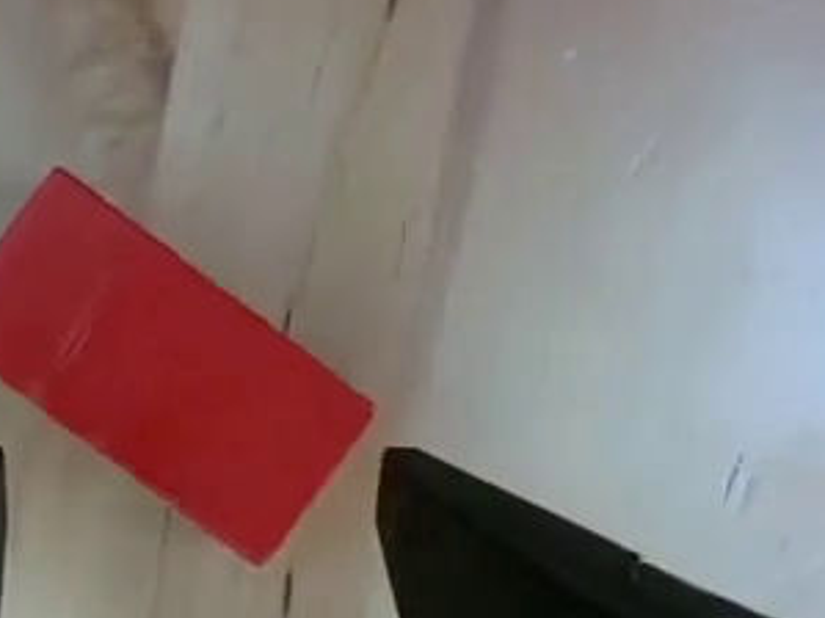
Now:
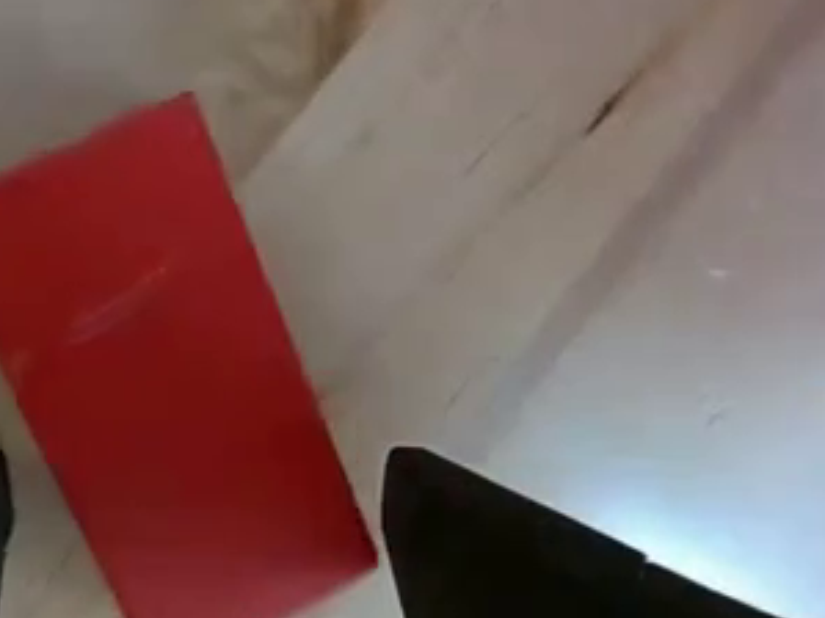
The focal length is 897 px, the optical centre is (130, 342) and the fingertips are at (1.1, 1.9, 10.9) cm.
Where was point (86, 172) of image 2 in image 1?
[23, 245]
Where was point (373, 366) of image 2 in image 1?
[318, 276]
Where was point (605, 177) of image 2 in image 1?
[429, 36]
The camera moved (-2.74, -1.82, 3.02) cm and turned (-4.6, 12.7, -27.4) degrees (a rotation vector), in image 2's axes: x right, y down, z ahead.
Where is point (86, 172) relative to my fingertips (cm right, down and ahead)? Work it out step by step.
Same point in image 1: (23, 245)
Lens distortion: small
With the camera's turn undone = (23, 245) rotated by (4.6, -12.7, 27.4) degrees = (-104, 78)
Parallax in x = -104 − 86 = -190 px
Pixels from centre = -104 − 130 = -234 px
Depth = (focal length × move right − pixels from centre × move ahead) ÷ parallax = (897 × (-2.74) − (-234) × 3.02) ÷ (-190) = (-2457.78 − (-706.68)) ÷ (-190) = -1751.1 ÷ (-190) = 9.2 cm
Right of the camera = (x − centre x) × depth ÷ focal length = (86 − 130) × 9.2 ÷ 897 = -0.5 cm
Down from the camera = (y − centre y) × depth ÷ focal length = (172 − 342) × 9.2 ÷ 897 = -1.7 cm
Offset = (right, down, depth) − fingertips = (-0.5, -1.7, 9.2) − (1.1, 1.9, 10.9) = (-1.6, -3.6, -1.7) cm
Between the fingers? no
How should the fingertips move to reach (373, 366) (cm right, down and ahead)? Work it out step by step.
Same point in image 1: (318, 276)
Lens distortion: small
With the camera's turn undone = (318, 276) rotated by (4.6, -12.7, 27.4) degrees = (150, 254)
Parallax in x = 150 − 373 = -223 px
Pixels from centre = 150 − 130 = 20 px
Depth = (focal length × move right − pixels from centre × move ahead) ÷ parallax = (897 × (-2.74) − 20 × 3.02) ÷ (-223) = (-2457.78 − 60.4) ÷ (-223) = -2518.18 ÷ (-223) = 11.3 cm
Right of the camera = (x − centre x) × depth ÷ focal length = (373 − 130) × 11.3 ÷ 897 = 3.1 cm
Down from the camera = (y − centre y) × depth ÷ focal length = (366 − 342) × 11.3 ÷ 897 = 0.3 cm
Offset = (right, down, depth) − fingertips = (3.1, 0.3, 11.3) − (1.1, 1.9, 10.9) = (2.0, -1.6, 0.4) cm
Between the fingers? maybe
